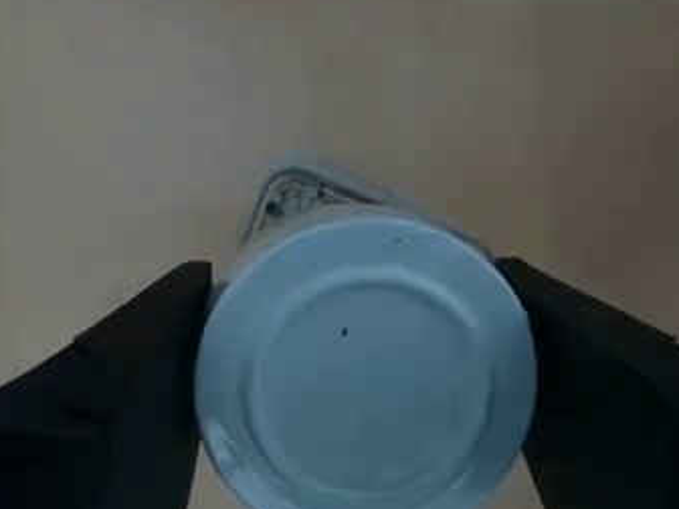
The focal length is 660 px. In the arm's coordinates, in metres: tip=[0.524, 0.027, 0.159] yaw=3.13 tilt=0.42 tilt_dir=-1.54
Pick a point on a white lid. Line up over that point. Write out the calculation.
White lid: pixel (368, 366)
Where the gripper would land: (353, 286)
Error right in the image ≈ -0.001 m
Error up in the image ≈ -0.007 m
Image right, in the arm's axes = (cos(yaw), sin(yaw)) = (cos(3.13), sin(3.13)) = (-1.000, 0.012)
Image up, in the arm's axes = (-sin(yaw), cos(yaw)) = (-0.012, -1.000)
Move = error right × image right + error up × image up = -0.001 × (-1.000, 0.012) + (-0.007) × (-0.012, -1.000) = (0.001, 0.007) m
Goal = tip + move = (0.524, 0.027) + (0.001, 0.007) = (0.525, 0.034) m
Length of the move = √(0.001² + 0.007²) = 0.007 m
Lined up already (within 0.02 m)? 0.007 < 0.02, so yes
